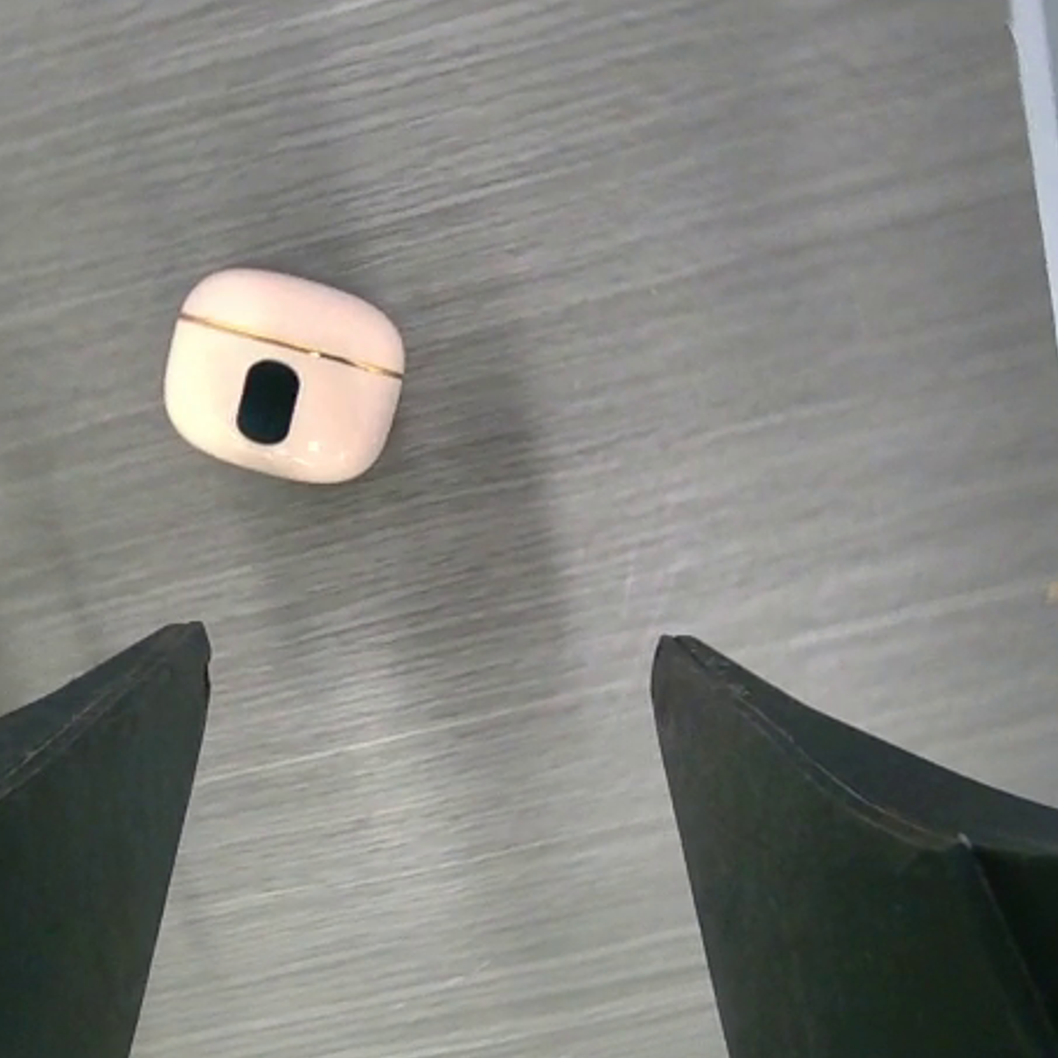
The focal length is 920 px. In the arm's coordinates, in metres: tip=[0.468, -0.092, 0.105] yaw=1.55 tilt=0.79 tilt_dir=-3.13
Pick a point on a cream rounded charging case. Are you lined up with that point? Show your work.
Cream rounded charging case: at (286, 367)
Spot straight below the gripper: (443, 584)
Gap right in the picture ~ -0.034 m
Gap up in the picture ~ 0.052 m
Picture right, in the arm's axes = (cos(yaw), sin(yaw)) = (cos(1.55), sin(1.55)) = (0.021, 1.000)
Picture up, in the arm's axes = (-sin(yaw), cos(yaw)) = (-1.000, 0.021)
Move = gap right * picture right + gap up * picture up = -0.034 * (0.021, 1.000) + 0.052 * (-1.000, 0.021) = (-0.053, -0.033) m
Target = tip + move = (0.468, -0.092) + (-0.053, -0.033) = (0.415, -0.125) m
Length of the move = sqrt((-0.053)**2 + (-0.033)**2) = 0.062 m
Lined up (within 0.02 m)? 0.062 >= 0.02, so no
